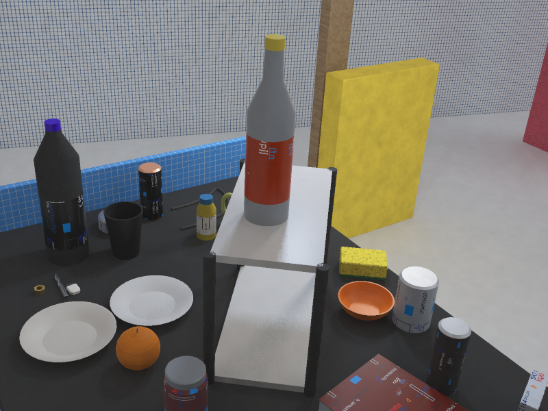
**Question:** Give me the depth of the spot at pixel (x=403, y=399).
**Answer:** Estimated at 1059mm.

**Question:** How far is the bowl at (x=366, y=300) from me, looking through this camera?
**Answer:** 1321mm from the camera.

**Question:** How far off is the bottle at (x=269, y=142) from whoever took this picture?
**Answer:** The depth is 992mm.

**Question:** Estimate the distance between the camera and the plate at (x=68, y=331).
**Answer:** The plate at (x=68, y=331) sits about 1193mm away.

**Question:** depth from camera for the spot at pixel (x=228, y=339)
**Answer:** 1184mm from the camera.

**Question:** What is the depth value of the sponge at (x=363, y=264)?
**Answer:** Close to 1378mm.

**Question:** Looking at this photo, is the spot at pixel (x=204, y=298) or the spot at pixel (x=96, y=301) farther from where the picture was taken?
**Answer:** The spot at pixel (x=96, y=301) lies farther out.

**Question:** Checking: how far is the spot at pixel (x=182, y=305) from my camera right now?
**Answer:** Somewhere near 1264mm.

